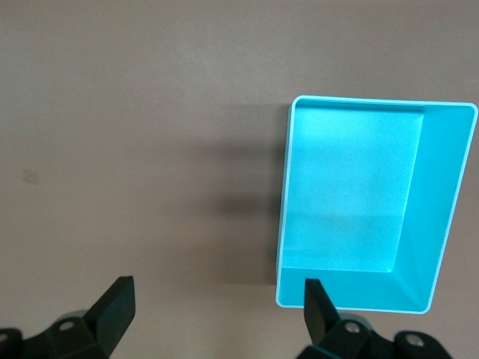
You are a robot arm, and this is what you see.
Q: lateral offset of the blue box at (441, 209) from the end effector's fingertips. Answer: Right 12.3 in.
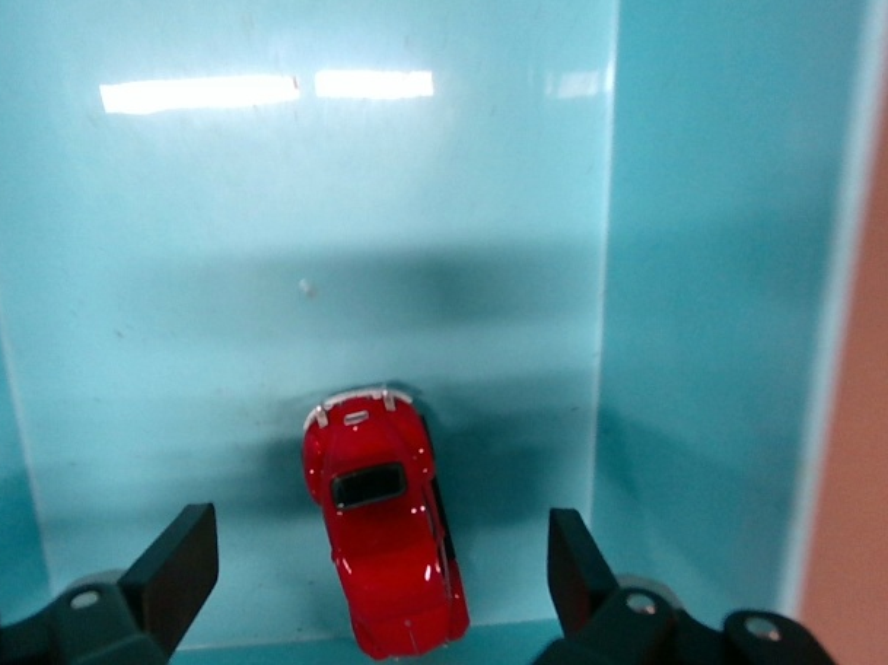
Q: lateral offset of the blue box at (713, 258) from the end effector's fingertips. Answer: Right 3.5 in.
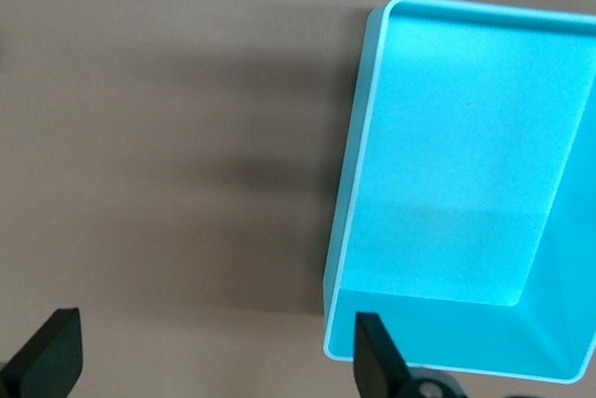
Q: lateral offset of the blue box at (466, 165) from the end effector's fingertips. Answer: Right 9.1 in.
